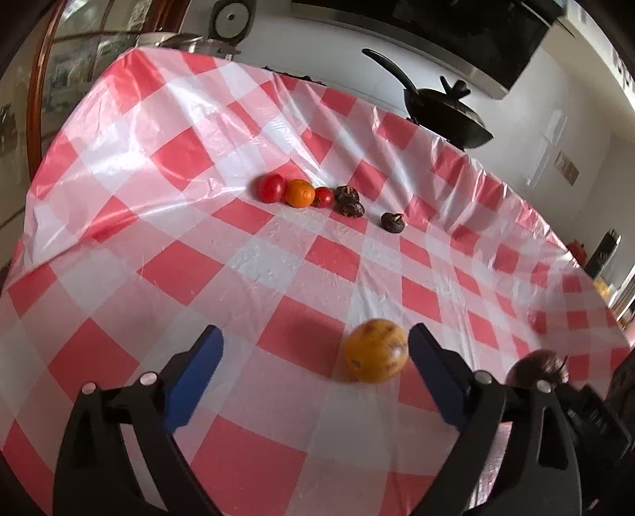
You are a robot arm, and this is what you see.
Prompt: Identify the one closer to the camera: the black pan @ (445, 111) or the red-and-white checked cloth @ (254, 270). Answer in a sentence.
Response: The red-and-white checked cloth is nearer.

Prompt: From the camera's viewpoint, is the smaller tomato @ (324, 197) closer in than the speckled yellow-orange fruit @ (376, 350)?
Response: No.

Prompt: Find the difference in distance from the camera, point (339, 247) versus point (362, 465). Use centimetres. Tell me briefly.
Response: Close to 17.5 centimetres.

Prompt: I want the one farther from the camera, point (341, 451) or the red tomato @ (271, 187). Tell me briefly.
Response: The red tomato @ (271, 187), I'd say.

Prompt: which of point (161, 255) and point (468, 88) does the camera see from farther away
Tell me briefly.
Response: Looks like point (468, 88).

